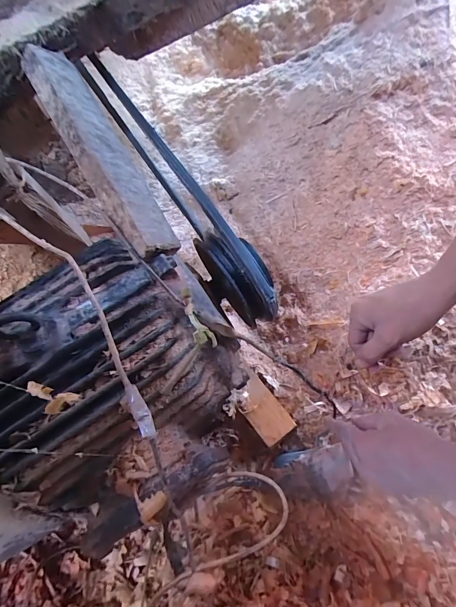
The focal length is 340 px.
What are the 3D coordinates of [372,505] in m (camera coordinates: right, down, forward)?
(0.181, 0.254, 0.425)

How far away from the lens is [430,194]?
546mm

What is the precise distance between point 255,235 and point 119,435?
0.436m

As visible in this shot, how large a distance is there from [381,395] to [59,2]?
2.004ft

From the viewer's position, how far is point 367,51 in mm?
580

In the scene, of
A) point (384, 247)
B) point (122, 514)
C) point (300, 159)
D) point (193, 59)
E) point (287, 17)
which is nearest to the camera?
point (122, 514)

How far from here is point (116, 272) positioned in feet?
1.184

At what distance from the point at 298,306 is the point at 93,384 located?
0.373 metres

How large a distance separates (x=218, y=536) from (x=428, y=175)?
0.629 metres

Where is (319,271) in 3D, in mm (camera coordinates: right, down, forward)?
(160, -56, 590)

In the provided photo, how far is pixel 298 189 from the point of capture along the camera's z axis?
0.643 m

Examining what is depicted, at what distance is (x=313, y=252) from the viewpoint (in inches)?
23.73

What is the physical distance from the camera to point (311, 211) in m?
0.619

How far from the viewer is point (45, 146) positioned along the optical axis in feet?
1.711

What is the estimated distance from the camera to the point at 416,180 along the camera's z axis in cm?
54.9

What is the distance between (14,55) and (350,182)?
496 millimetres

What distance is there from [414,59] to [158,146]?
0.486 metres

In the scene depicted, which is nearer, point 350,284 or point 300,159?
point 350,284

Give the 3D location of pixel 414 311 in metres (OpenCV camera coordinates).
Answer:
(0.194, 0.008, 0.352)

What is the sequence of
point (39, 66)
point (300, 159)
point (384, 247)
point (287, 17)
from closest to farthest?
point (39, 66) < point (384, 247) < point (300, 159) < point (287, 17)

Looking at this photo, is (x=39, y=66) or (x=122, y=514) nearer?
(x=122, y=514)

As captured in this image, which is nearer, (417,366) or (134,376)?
(134,376)

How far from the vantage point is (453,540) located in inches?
15.50
